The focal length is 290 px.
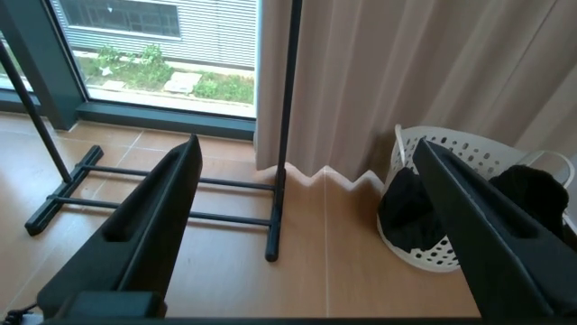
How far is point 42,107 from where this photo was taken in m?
1.21

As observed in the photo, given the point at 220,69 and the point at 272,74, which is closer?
the point at 272,74

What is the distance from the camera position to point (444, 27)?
82.1 centimetres

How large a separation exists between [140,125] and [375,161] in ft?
3.42

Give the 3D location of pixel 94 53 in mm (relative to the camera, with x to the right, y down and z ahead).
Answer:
(-824, -467, 1224)

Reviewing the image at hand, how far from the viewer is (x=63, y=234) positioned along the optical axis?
887 millimetres

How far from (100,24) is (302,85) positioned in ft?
2.86

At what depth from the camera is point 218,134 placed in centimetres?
133.2

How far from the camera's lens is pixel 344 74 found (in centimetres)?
90.3

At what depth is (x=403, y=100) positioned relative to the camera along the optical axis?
0.97 meters

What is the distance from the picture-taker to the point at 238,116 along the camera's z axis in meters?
1.37

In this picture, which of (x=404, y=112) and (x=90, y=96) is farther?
(x=90, y=96)

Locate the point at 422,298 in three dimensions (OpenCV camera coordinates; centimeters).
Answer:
(39.8, 39.8, 85.6)

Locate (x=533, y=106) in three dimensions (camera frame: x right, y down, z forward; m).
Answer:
(0.800, -0.187, 0.939)

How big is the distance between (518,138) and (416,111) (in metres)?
0.39

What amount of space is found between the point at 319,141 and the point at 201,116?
61.3cm

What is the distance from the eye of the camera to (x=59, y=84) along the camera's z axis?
3.849 feet

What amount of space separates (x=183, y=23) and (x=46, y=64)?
0.55 metres

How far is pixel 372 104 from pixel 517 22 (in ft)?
1.42

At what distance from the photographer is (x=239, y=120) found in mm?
1361
